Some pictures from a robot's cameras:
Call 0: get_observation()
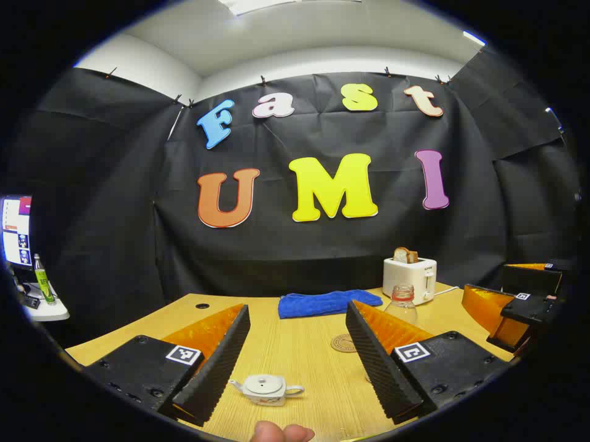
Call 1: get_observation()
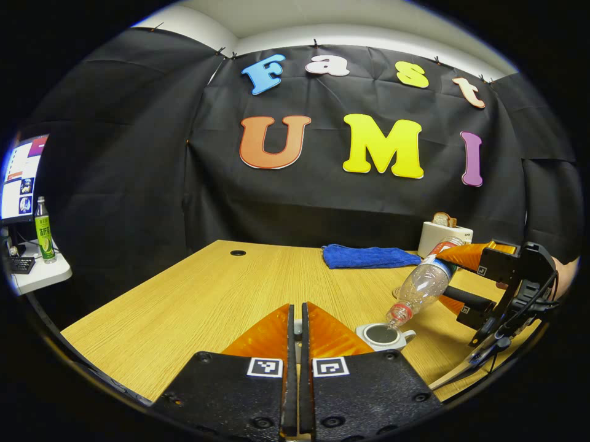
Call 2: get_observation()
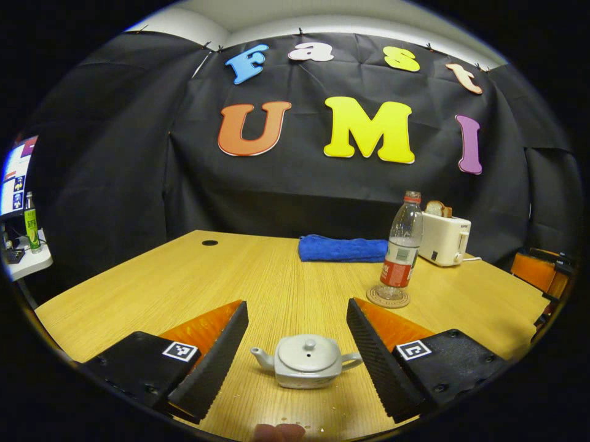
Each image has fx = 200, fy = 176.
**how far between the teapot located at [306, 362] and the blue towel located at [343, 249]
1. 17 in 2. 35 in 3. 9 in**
1. 17 in

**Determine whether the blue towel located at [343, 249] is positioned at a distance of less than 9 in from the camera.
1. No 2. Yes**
1. No

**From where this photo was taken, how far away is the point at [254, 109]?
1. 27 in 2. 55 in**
1. 27 in

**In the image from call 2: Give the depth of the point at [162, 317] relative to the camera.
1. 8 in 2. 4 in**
1. 8 in

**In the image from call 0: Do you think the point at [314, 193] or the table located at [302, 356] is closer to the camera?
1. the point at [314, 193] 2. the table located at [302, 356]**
2. the table located at [302, 356]

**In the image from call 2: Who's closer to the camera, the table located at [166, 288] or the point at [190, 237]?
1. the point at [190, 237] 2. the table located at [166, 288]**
2. the table located at [166, 288]

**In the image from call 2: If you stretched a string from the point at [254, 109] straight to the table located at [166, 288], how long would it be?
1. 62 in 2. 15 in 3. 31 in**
3. 31 in

